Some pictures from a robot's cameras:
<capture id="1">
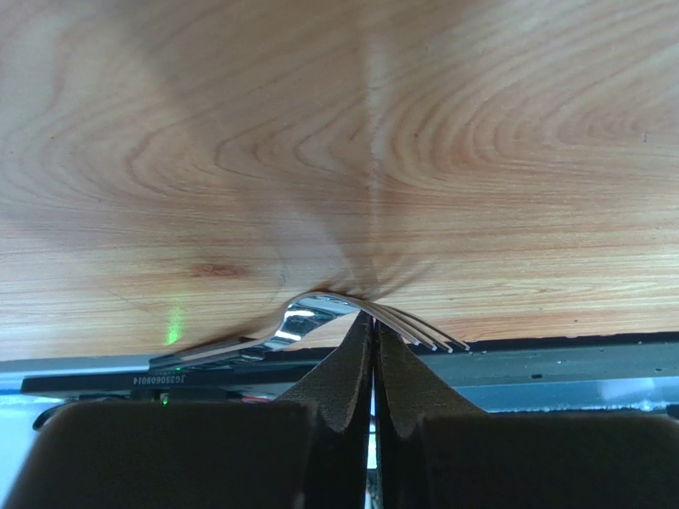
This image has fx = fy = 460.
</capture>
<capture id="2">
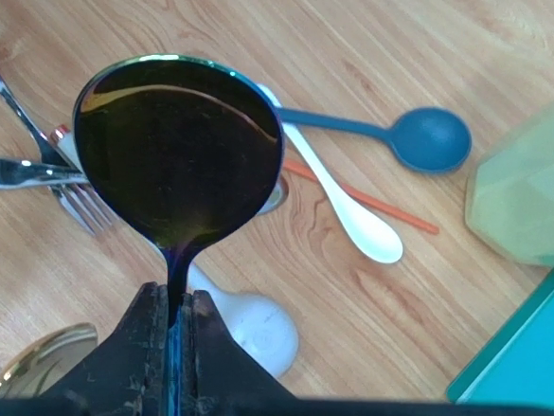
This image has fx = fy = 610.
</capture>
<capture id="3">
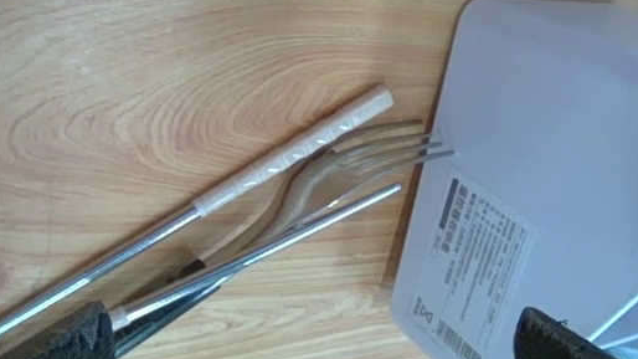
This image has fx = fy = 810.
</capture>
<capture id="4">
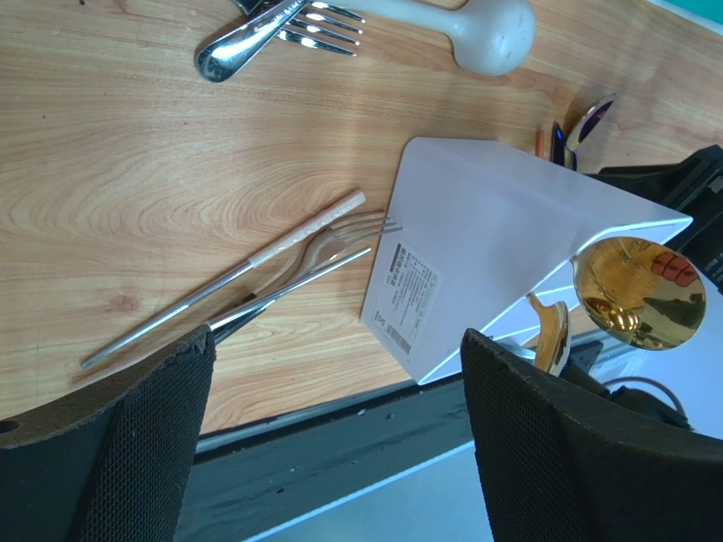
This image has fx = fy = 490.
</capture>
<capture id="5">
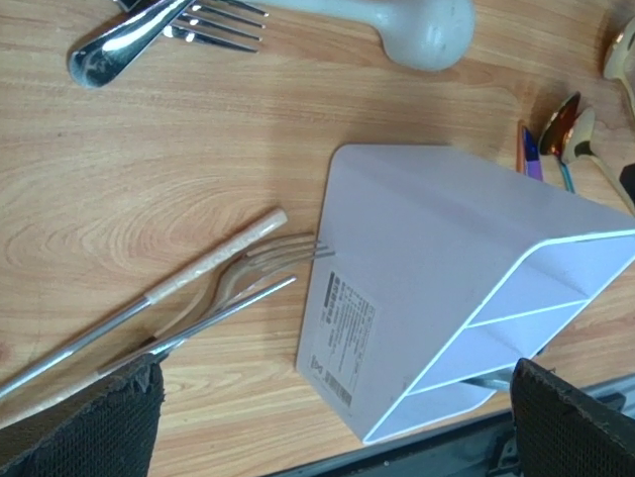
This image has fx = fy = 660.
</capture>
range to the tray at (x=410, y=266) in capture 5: 12 inches.
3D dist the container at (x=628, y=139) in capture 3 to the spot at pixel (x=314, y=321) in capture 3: 6 inches.
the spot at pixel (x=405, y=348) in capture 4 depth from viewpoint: 13 inches.
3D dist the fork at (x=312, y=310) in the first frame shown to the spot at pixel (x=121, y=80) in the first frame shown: 5 inches.
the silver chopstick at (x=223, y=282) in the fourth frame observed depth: 11 inches.
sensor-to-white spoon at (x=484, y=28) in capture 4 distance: 11 inches.
